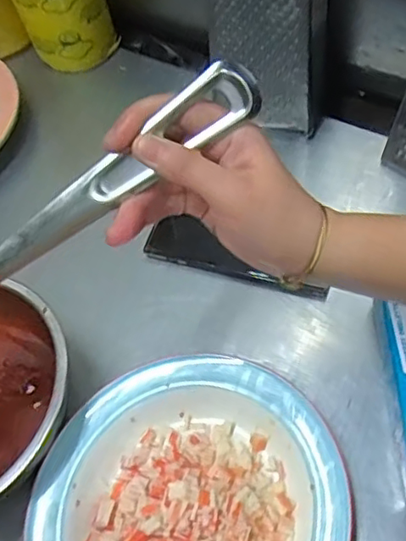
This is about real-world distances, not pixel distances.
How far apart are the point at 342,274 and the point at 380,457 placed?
0.576 feet

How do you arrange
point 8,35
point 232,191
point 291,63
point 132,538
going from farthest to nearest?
point 8,35, point 291,63, point 132,538, point 232,191

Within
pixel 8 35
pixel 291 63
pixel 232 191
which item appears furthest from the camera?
pixel 8 35

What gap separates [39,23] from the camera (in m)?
0.618

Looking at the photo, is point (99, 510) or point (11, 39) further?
point (11, 39)

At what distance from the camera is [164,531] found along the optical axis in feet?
1.373

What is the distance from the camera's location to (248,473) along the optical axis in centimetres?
43.6

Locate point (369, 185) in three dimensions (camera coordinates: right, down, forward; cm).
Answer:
(16.1, -8.2, 55.4)

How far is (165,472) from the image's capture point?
435 mm

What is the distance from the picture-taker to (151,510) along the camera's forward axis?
0.429 metres

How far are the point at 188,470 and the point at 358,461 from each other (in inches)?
4.94

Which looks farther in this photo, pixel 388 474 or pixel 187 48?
pixel 187 48

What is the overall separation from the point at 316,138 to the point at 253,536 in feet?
1.196

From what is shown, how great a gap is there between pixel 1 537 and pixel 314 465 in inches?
9.12

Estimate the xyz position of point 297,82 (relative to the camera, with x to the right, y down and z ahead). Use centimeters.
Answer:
(8.8, -17.4, 53.2)

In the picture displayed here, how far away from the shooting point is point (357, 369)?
47.3 cm

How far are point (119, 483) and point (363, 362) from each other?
0.202 meters

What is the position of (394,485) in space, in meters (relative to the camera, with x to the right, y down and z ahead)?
(0.140, 0.155, 0.429)

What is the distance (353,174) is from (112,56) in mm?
312

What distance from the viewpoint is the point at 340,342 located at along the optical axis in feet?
1.584

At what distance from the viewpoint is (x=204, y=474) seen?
43.6 cm

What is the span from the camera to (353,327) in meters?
0.486

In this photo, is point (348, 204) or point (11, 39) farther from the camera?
point (11, 39)
